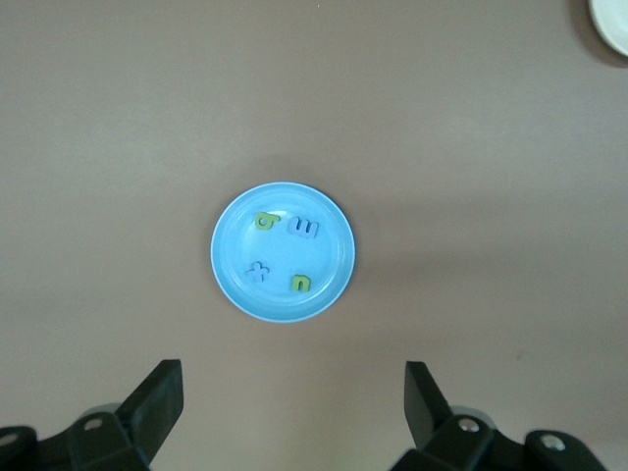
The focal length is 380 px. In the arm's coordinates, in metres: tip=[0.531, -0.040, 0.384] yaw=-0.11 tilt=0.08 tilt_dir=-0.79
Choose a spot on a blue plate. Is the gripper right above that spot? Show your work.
Blue plate: at (282, 250)
Going straight down, the gripper lands at: (294, 246)
Error right in the picture ≈ -0.017 m
Error up in the picture ≈ -0.006 m
Picture right, in the arm's axes = (cos(yaw), sin(yaw)) = (cos(-0.11), sin(-0.11)) = (0.994, -0.110)
Picture up, in the arm's axes = (-sin(yaw), cos(yaw)) = (0.110, 0.994)
Move = error right · picture right + error up · picture up = -0.017 · (0.994, -0.110) + (-0.006) · (0.110, 0.994) = (-0.018, -0.004) m
New position = tip + move = (0.531, -0.040) + (-0.018, -0.004) = (0.513, -0.044) m
Distance to move = √((-0.018)² + (-0.004)²) = 0.018 m
Lined up (within 0.02 m)? 0.018 < 0.02, so yes
